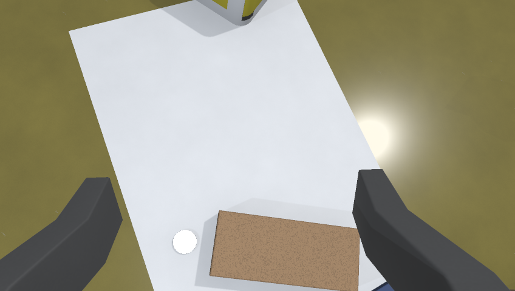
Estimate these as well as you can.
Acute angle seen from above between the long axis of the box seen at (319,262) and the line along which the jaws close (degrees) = 8
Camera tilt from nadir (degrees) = 19
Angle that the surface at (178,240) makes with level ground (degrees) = 0
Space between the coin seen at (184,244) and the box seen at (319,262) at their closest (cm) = 1.5
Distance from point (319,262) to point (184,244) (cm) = 11.6
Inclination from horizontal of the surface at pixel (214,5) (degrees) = 90
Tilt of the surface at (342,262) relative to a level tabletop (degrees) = 0
